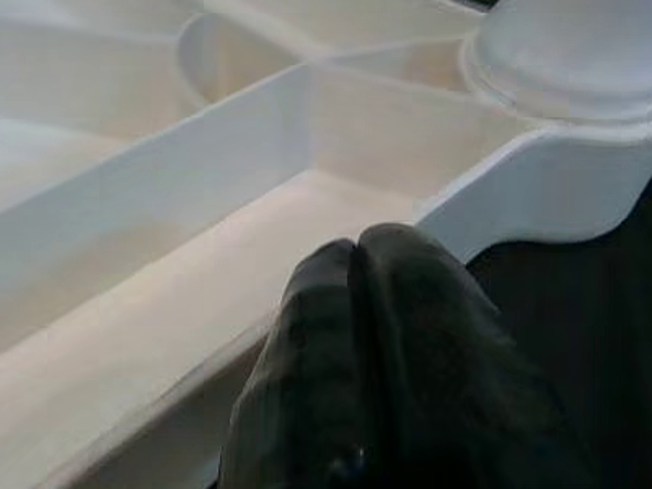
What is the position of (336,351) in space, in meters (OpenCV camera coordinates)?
(0.001, 0.010, 0.067)

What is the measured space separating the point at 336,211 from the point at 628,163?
7.0 centimetres

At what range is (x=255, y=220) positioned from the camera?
16.8 centimetres

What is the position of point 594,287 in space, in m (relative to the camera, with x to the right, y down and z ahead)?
(0.064, 0.010, 0.162)

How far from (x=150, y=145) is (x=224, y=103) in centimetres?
2.2

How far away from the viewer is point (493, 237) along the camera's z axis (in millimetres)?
158

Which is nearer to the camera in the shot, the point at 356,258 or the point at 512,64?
the point at 356,258

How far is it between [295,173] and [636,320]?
3.55 inches

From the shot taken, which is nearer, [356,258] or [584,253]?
[356,258]

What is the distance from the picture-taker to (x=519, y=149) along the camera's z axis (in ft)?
0.461

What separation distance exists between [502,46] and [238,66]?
0.085m

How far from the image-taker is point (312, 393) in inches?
2.44

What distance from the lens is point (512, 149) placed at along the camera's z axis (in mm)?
139

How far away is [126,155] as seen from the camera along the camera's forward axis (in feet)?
0.503

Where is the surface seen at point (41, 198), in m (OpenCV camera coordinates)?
(-0.061, -0.010, 0.140)

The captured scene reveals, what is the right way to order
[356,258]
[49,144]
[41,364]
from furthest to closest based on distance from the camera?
1. [49,144]
2. [41,364]
3. [356,258]

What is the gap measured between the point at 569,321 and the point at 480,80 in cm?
6.2

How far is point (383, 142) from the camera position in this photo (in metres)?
0.165

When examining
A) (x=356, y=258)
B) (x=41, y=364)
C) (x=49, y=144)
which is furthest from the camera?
(x=49, y=144)

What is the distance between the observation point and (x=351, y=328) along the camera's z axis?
70mm

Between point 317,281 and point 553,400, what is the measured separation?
0.095ft

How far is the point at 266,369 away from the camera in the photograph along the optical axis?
6.8 cm

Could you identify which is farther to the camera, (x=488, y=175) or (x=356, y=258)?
(x=488, y=175)
